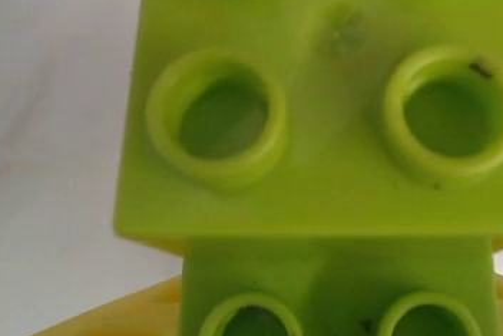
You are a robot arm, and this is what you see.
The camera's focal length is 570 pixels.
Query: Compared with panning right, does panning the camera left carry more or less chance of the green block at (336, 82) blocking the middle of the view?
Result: less
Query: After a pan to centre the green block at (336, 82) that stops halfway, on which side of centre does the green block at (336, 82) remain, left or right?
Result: right
